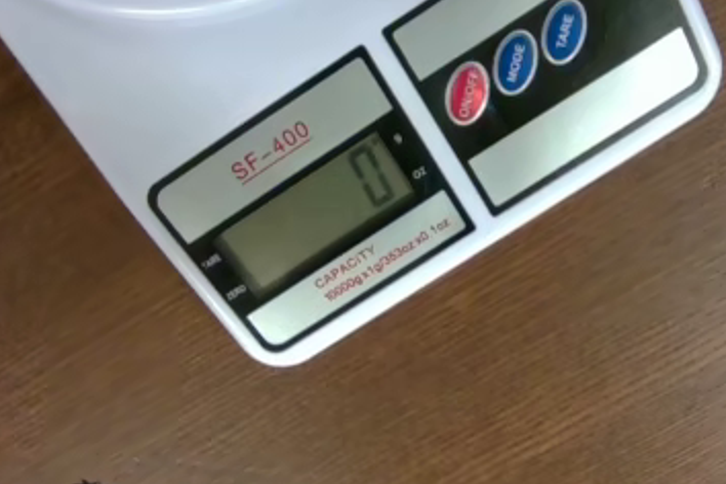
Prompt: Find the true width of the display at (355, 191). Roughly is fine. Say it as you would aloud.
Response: two centimetres

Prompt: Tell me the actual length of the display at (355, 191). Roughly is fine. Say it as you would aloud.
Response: five centimetres

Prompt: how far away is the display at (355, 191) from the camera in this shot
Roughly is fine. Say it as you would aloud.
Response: eighteen centimetres

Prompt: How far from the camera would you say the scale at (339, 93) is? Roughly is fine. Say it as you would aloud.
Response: seventeen centimetres

